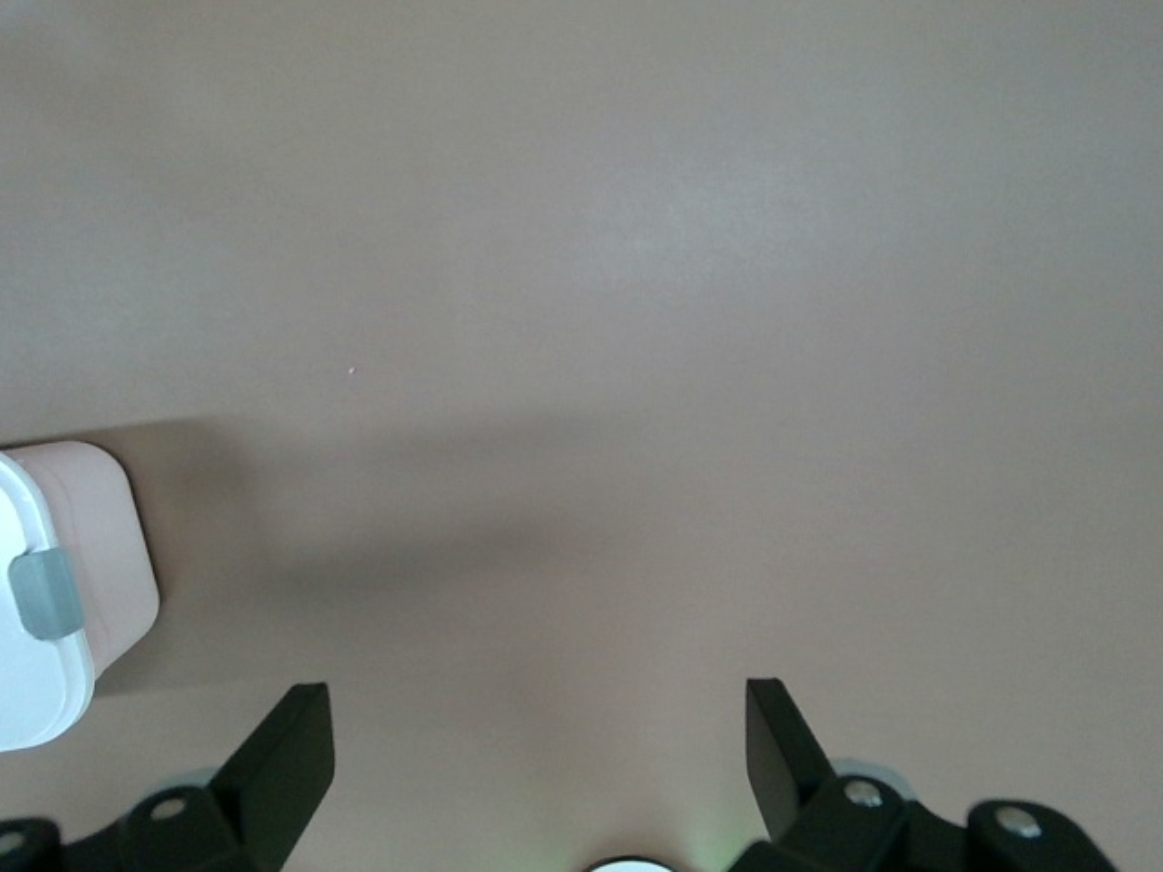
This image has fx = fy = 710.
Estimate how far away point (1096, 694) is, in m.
0.660
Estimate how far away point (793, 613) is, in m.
0.653
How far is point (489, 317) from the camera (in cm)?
60.8
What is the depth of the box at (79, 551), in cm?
57.9
